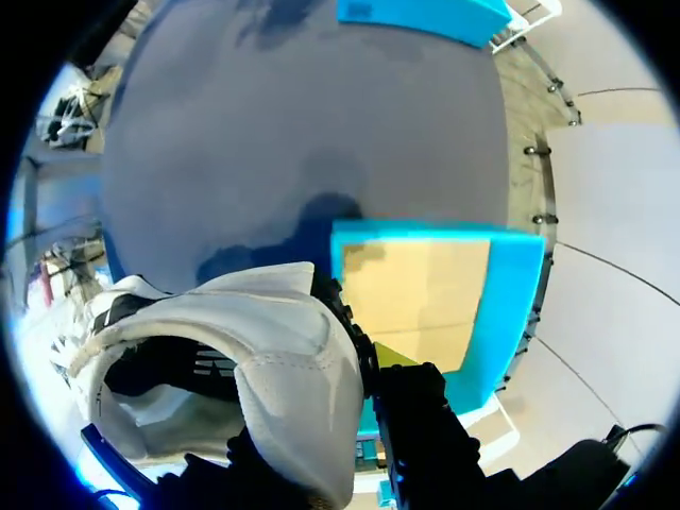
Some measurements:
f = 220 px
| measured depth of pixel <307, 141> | 308 mm |
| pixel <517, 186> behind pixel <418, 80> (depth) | 847 mm |
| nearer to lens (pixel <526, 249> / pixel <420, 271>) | pixel <526, 249> |
